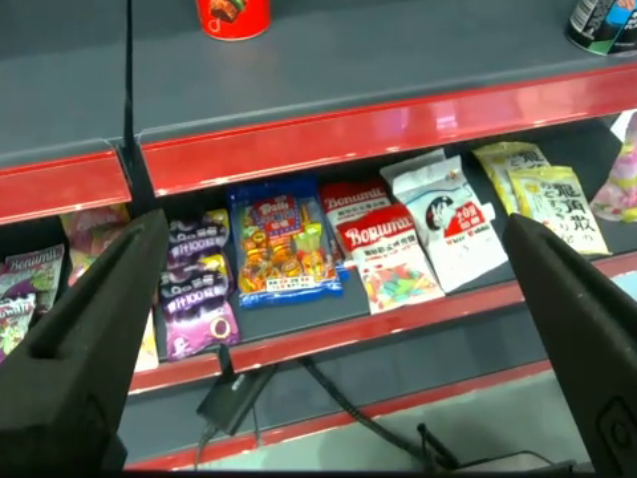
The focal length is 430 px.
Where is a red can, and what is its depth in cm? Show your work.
Location: (224, 21)
Opposite edges: (201, 20), (270, 20)
Size in pixels = 270 - 201 = 69 px
Real size ~ 6.3 cm
Distance = focal length * real size / size in pixels = 430 * 6.3 / 69 = 39.3 cm
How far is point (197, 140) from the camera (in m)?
0.322
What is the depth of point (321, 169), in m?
0.818
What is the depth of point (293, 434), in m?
1.006
